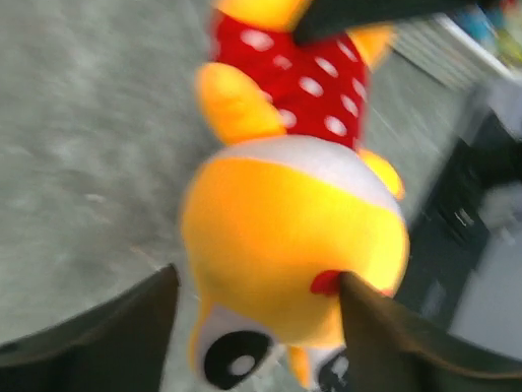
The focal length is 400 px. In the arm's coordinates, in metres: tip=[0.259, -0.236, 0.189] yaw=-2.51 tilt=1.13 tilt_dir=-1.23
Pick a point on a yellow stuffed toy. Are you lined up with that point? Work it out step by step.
Yellow stuffed toy: at (291, 208)
Where the gripper would land if it went straight down: (258, 278)
Error right in the picture ≈ 0.004 m
Error up in the picture ≈ 0.023 m
Picture right, in the arm's axes = (cos(yaw), sin(yaw)) = (cos(-2.51), sin(-2.51)) = (-0.807, -0.590)
Picture up, in the arm's axes = (-sin(yaw), cos(yaw)) = (0.590, -0.807)
Move = error right × picture right + error up × picture up = 0.004 × (-0.807, -0.590) + 0.023 × (0.590, -0.807) = (0.010, -0.021) m
New position = tip + move = (0.259, -0.236) + (0.010, -0.021) = (0.269, -0.257) m
Distance to move = √(0.010² + (-0.021)²) = 0.023 m
Lined up (within 0.02 m)? 0.023 ≥ 0.02, so no
